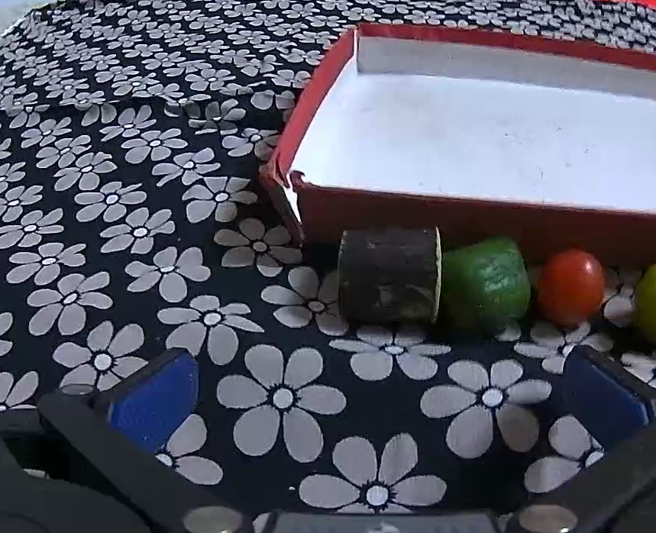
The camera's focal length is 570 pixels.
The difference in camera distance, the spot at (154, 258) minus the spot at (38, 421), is 0.145 m.
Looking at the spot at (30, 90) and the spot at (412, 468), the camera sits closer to the spot at (412, 468).
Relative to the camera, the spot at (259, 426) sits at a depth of 0.164 m.
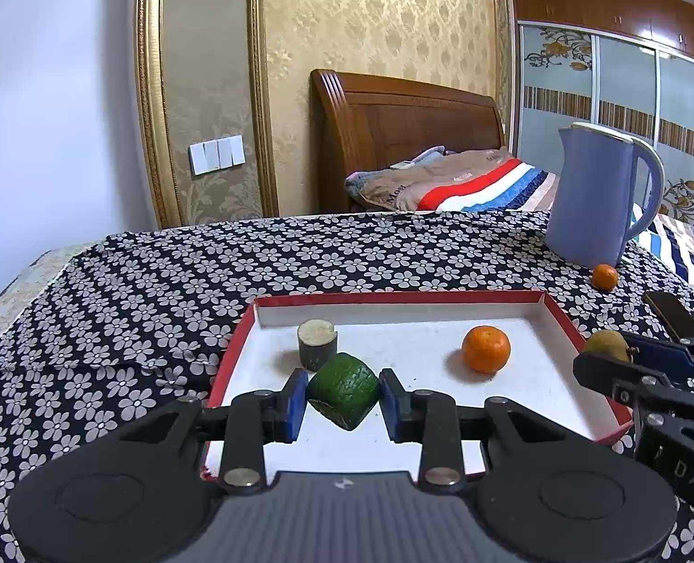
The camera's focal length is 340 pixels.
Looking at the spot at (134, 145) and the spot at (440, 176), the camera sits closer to the spot at (134, 145).
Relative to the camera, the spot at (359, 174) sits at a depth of 1.190 m.
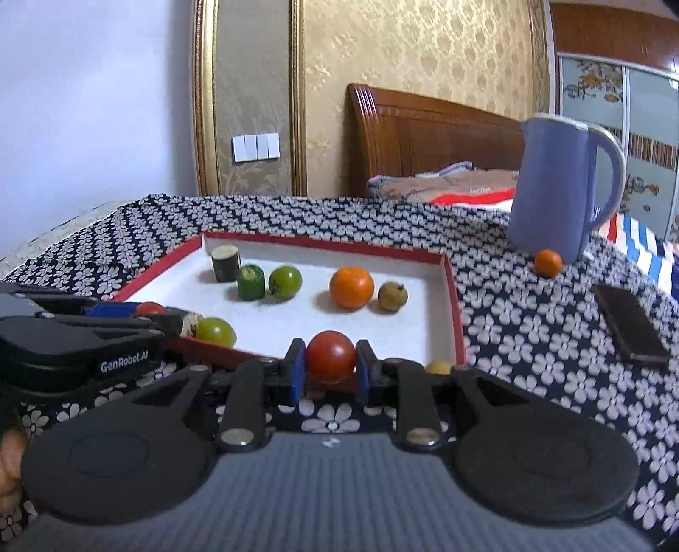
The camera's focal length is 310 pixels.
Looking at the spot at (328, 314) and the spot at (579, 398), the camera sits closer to the spot at (579, 398).
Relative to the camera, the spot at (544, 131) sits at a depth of 0.376 m.
